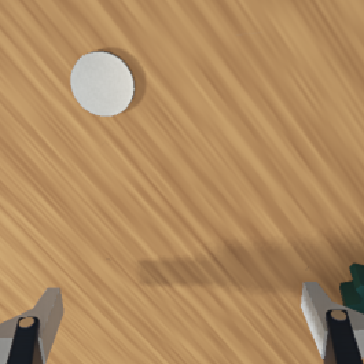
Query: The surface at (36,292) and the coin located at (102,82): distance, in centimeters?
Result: 9.8 cm.
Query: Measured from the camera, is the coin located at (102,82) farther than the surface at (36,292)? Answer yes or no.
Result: No.
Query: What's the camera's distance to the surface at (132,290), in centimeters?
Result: 17.8 cm.
